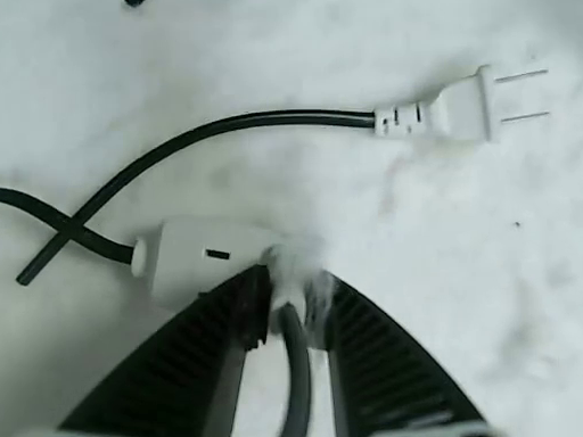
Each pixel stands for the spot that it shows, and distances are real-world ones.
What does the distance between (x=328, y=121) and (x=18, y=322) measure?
0.359ft

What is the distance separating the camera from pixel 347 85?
16.2 centimetres

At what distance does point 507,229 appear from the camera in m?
0.155

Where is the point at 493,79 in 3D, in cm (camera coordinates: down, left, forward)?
(-4.3, -6.2, 15.8)

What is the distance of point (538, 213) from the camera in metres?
0.155

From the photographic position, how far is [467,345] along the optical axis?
0.150 m

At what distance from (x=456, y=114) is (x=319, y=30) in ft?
0.167

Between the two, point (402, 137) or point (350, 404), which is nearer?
point (350, 404)

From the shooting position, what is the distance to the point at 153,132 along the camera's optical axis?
0.530 feet

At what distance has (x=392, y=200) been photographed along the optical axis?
0.514ft

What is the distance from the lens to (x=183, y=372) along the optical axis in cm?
9.5

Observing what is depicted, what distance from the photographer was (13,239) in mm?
157

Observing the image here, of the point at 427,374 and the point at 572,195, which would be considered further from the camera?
the point at 572,195

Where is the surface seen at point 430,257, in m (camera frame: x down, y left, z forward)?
(0.012, -0.042, 0.154)

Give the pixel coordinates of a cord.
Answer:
(294,376)

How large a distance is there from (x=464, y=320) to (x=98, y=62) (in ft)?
0.453

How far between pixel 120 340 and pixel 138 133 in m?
0.063
